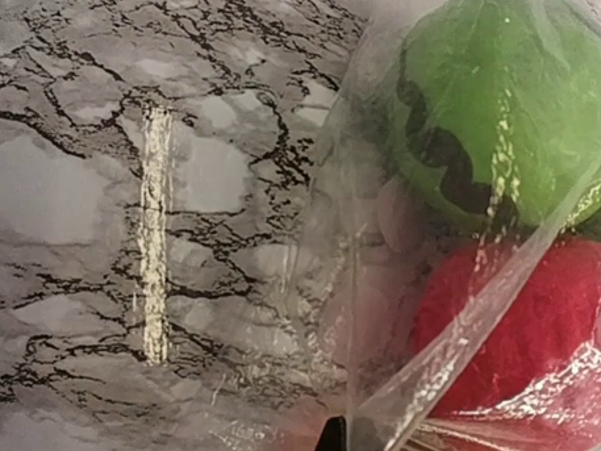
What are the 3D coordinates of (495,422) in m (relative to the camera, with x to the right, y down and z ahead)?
(0.045, 0.047, 0.091)

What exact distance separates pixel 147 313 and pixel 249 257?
3.2 cm

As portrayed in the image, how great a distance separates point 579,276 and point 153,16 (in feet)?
0.44

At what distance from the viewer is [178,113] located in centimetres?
11.6

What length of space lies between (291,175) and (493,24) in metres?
0.07

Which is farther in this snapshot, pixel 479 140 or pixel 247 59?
pixel 247 59

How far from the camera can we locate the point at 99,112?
10.5cm

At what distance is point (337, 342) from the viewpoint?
0.13 m

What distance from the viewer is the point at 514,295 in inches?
3.59

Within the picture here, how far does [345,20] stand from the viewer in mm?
147

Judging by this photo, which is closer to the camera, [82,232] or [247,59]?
[82,232]

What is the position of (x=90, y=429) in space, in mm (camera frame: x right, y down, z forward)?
(-54, 51, 97)

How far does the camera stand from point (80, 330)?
0.325ft

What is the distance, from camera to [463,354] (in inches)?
3.54

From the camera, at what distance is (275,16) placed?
133 mm

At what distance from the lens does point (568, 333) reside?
91 mm

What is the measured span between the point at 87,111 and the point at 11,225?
0.04m

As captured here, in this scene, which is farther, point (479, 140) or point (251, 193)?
point (251, 193)

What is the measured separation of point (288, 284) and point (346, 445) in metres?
0.06

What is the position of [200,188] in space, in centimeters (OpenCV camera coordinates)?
(-2.7, -1.0, 11.8)

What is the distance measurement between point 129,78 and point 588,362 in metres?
0.14
